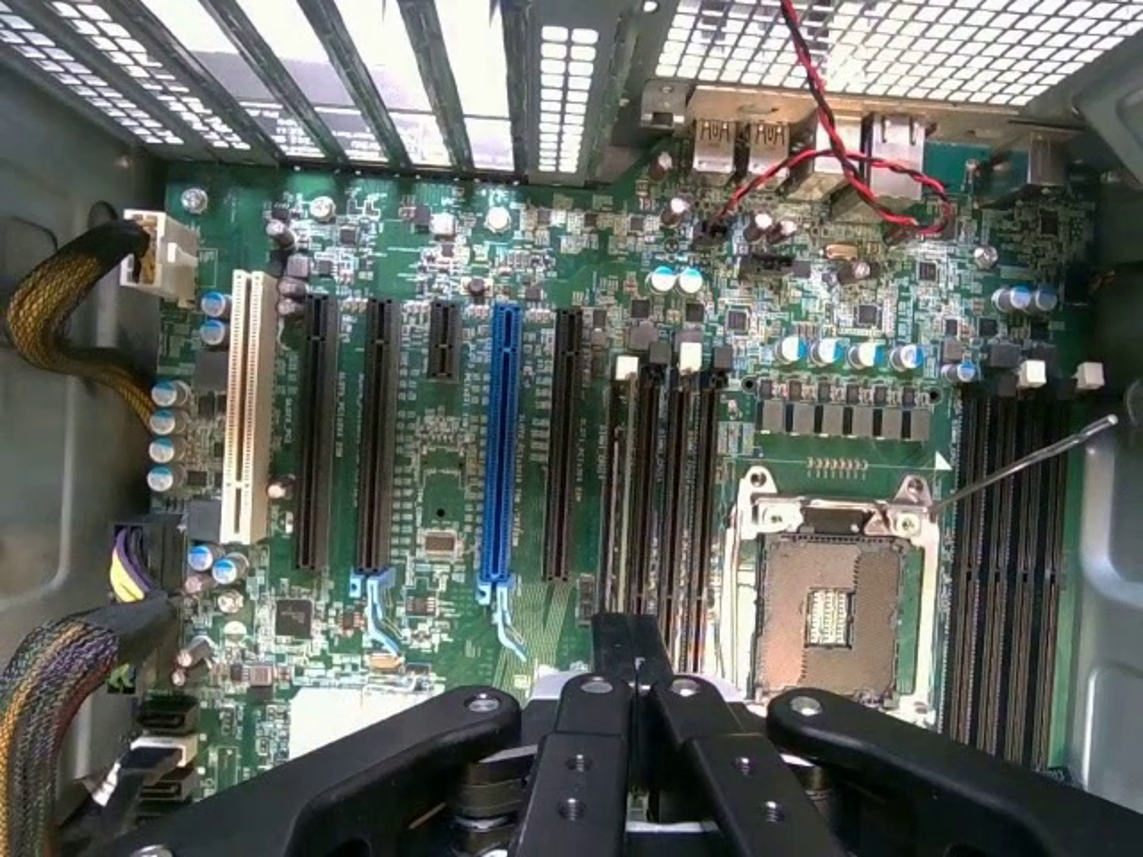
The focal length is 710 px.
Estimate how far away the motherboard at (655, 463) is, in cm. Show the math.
True span ≈ 29.1 cm
Opposite edges: (149, 480), (1014, 452)
Apparent span = √((1014 − 149)² + (480 − 452)²) = 865 px
Depth = focal length × true span / apparent span = 710 × 29.1 / 865 = 23.9 cm
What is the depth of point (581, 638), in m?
0.240
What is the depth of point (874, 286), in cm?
24.4
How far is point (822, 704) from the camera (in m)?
0.106
